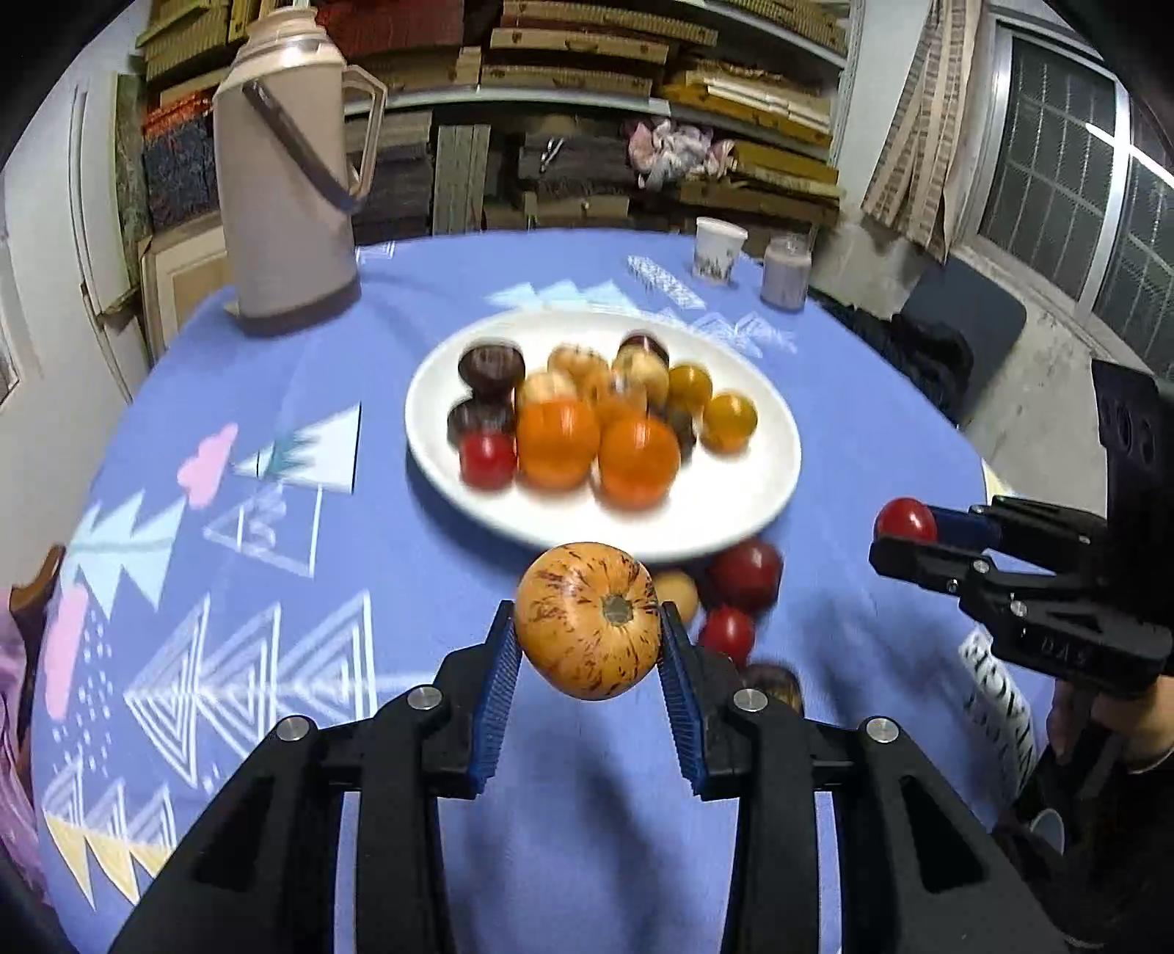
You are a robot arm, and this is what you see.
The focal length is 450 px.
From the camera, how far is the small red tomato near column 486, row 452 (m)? 0.238 metres
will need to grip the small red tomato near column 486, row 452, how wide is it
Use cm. 3.1 centimetres
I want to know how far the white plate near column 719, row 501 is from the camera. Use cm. 27.1 centimetres
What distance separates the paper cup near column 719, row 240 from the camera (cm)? 51.5 centimetres
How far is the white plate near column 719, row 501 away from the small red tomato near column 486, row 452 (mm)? 142 millimetres
